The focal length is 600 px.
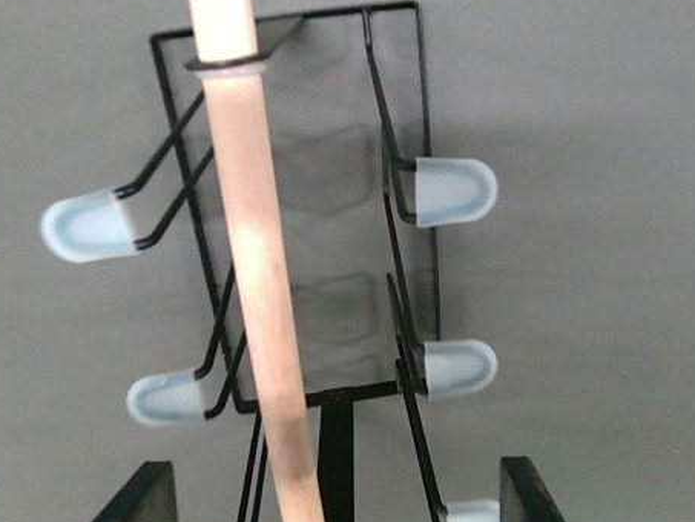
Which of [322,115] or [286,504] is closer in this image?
[286,504]

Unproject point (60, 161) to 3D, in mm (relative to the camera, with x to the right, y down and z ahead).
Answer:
(-146, -50, 311)

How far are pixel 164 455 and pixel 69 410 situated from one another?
0.064 meters

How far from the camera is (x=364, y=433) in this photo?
1.252ft

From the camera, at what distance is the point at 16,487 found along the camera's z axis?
0.391m

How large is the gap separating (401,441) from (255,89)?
0.303 m

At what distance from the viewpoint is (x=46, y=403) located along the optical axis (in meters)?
0.366

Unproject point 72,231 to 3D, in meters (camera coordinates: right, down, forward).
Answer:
(-0.067, -0.007, 0.149)

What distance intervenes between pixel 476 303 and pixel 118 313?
0.206 m

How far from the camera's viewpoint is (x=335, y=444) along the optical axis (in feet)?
1.076

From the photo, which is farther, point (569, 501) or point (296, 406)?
point (569, 501)

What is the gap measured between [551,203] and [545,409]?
14.0 cm

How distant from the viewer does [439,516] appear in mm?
229

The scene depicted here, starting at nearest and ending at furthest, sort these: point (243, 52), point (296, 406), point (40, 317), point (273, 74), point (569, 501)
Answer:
point (243, 52)
point (296, 406)
point (273, 74)
point (40, 317)
point (569, 501)

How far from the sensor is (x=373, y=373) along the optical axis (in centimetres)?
36.4

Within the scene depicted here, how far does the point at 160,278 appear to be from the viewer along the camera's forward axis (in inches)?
13.24

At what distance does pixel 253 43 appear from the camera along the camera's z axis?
0.130 meters
